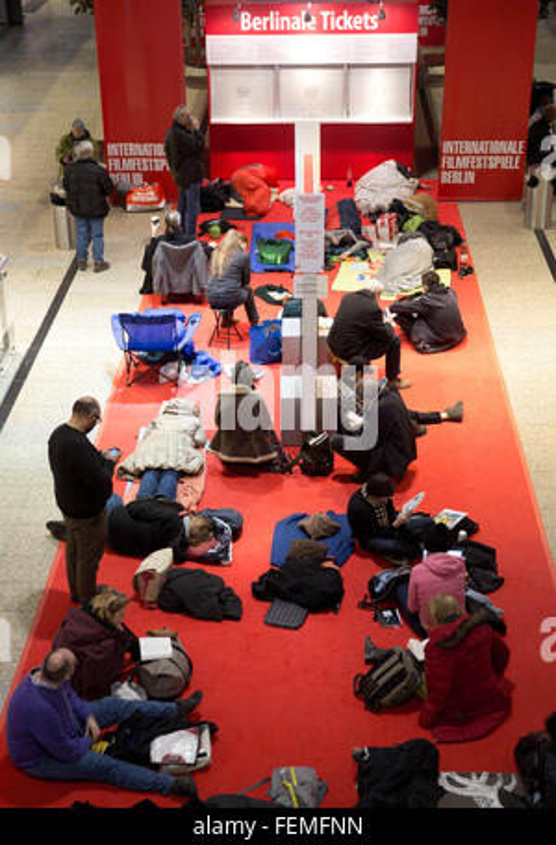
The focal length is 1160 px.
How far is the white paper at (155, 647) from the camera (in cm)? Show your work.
Opposite edges: (139, 649), (172, 649)
Real size ≈ 22.0 cm
Size in pixels = 172 - 139 = 33 px
Depth = focal length * real size / size in pixels = 1160 * 22.0 / 33 = 773.3 cm
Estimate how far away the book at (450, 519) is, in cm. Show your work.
Opposite edges: (434, 516), (467, 516)
Real size ≈ 26.4 cm
Size in pixels = 467 - 434 = 33 px
Depth = focal length * real size / size in pixels = 1160 * 26.4 / 33 = 928.0 cm
